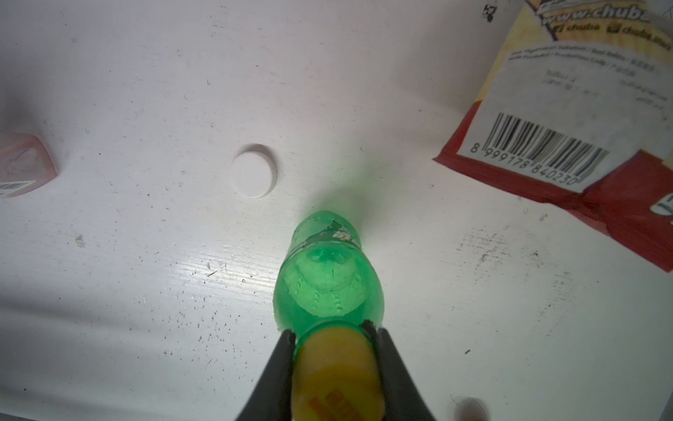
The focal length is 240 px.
Q: What two moves in the plane at right angles to the fingers would put the TCP in line with the wide white plastic screw cap at (253, 167) (centimetres)? Roughly is fine.
A: Left by 7 cm; up by 2 cm
Q: What is the distance that the fingertips are from the orange-yellow cap at (337, 392) (centimetres)? Roughly is fine.
A: 3 cm
Q: Would the wide white plastic screw cap at (253, 167) remain out ahead of the end effector after it moves 30 cm forward? Yes or no?
A: No
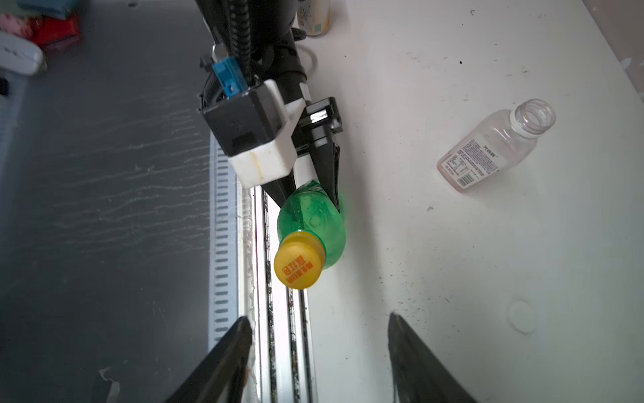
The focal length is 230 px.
Q: What is the distance that the fingertips are from the yellow cap at (298, 263) (centimetres)? Roughly is fine.
A: 4 cm
Q: Would the green bottle at (312, 234) remain out ahead of the end effector after it moves 7.9 cm forward? Yes or no?
A: No
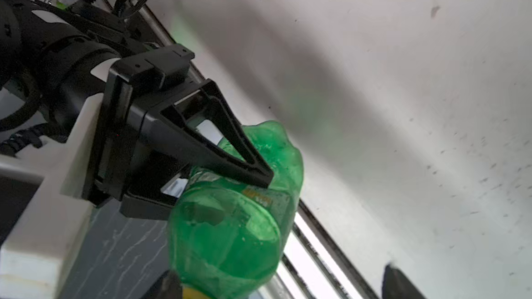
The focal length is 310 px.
Q: What is the distance that the fingertips are from the green bottle at (231, 220) (centimetres)? Roughly is fine.
A: 6 cm
